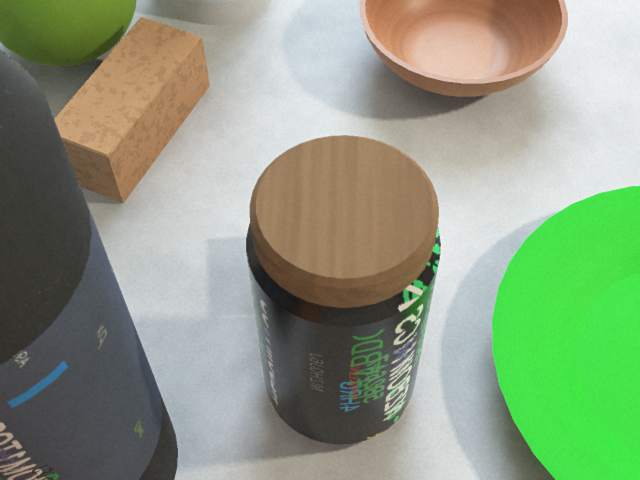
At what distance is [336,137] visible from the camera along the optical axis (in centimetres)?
26.9

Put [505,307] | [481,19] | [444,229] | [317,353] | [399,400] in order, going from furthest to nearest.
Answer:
[481,19], [444,229], [505,307], [399,400], [317,353]

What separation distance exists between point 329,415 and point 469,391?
71 millimetres

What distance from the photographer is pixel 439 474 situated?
1.089ft

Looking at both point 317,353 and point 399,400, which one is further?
point 399,400

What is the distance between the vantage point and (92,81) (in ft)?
1.319

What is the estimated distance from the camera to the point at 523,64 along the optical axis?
17.36 inches

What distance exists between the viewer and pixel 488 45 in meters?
0.459

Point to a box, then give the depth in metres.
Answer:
(132, 107), 0.393 metres

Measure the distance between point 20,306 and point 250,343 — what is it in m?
0.184

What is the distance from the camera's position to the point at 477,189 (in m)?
0.409

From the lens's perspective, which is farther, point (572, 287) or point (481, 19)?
point (481, 19)

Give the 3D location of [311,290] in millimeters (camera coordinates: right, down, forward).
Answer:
(-2, 14, 245)

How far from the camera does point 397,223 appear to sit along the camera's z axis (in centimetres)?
25.0

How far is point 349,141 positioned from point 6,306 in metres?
0.123

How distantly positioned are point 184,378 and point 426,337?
103mm

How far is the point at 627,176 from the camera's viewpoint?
1.356ft

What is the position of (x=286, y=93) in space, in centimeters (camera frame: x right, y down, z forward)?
(-1.7, -7.6, 44.5)
